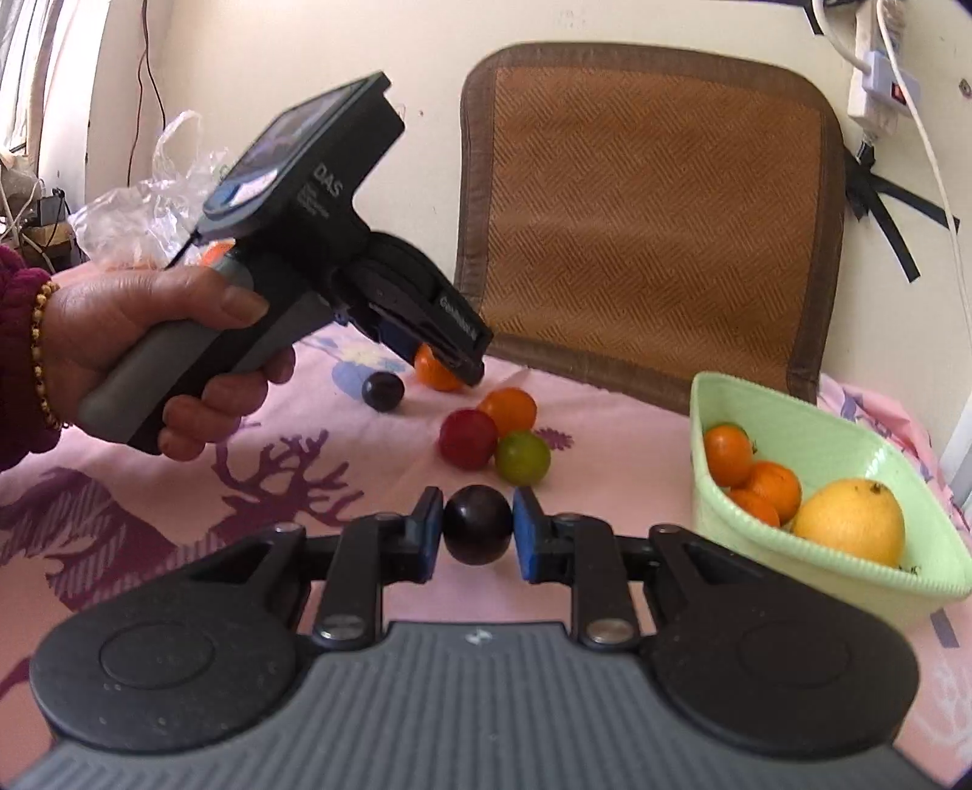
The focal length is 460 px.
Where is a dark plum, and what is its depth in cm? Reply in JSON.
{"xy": [477, 532], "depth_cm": 12.9}
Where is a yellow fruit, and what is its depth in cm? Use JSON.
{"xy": [850, 520], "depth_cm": 13.7}
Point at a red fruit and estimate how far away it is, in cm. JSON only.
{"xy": [468, 439], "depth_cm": 21.9}
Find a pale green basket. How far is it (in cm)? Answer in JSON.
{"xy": [790, 420], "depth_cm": 24.8}
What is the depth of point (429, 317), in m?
0.198
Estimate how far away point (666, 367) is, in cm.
38.8
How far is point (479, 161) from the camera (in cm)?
42.2
